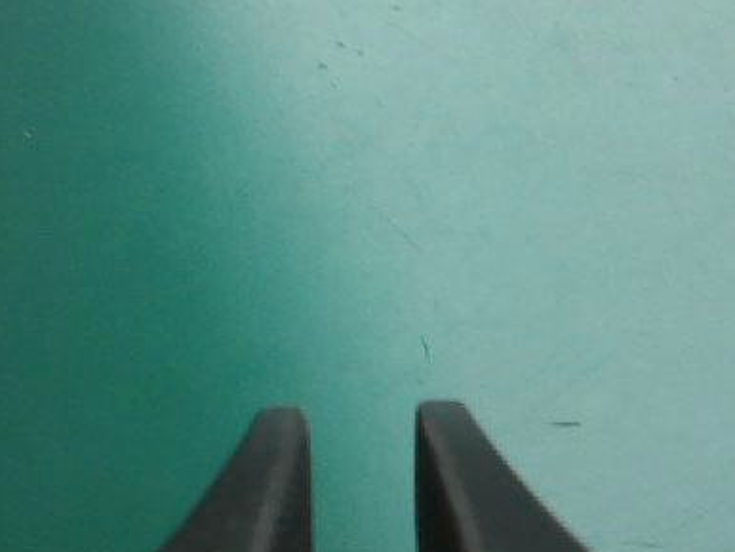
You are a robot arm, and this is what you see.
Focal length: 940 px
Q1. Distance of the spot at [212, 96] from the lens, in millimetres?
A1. Approximately 386 millimetres

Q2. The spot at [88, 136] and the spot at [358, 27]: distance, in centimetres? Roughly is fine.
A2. Approximately 12 centimetres

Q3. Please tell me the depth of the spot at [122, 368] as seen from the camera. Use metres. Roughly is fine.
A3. Approximately 0.33 metres

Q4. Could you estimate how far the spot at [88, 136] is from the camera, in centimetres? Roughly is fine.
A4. Approximately 38 centimetres

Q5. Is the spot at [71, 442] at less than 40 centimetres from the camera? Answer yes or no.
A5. Yes

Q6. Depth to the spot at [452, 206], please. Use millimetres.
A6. Approximately 340 millimetres

